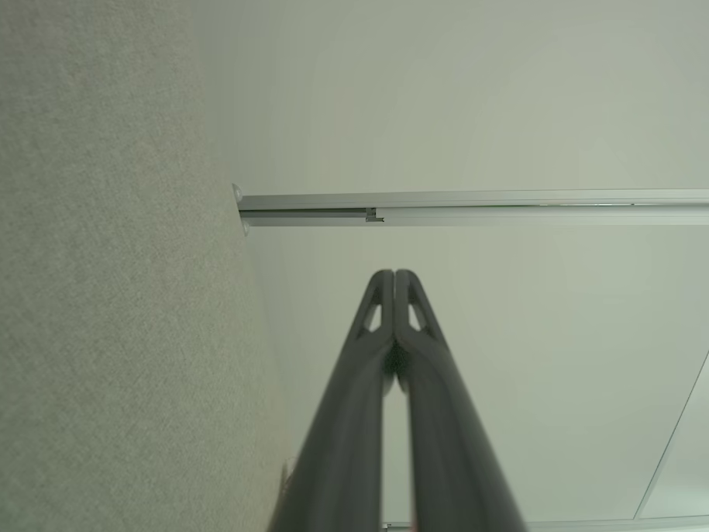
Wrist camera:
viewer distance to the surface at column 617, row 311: 78.5 cm
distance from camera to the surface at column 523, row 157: 65.8 cm
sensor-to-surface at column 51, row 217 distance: 19.2 cm
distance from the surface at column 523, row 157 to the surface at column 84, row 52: 64.0 cm
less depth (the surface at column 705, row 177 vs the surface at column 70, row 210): The surface at column 70, row 210
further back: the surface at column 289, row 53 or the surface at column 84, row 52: The surface at column 289, row 53
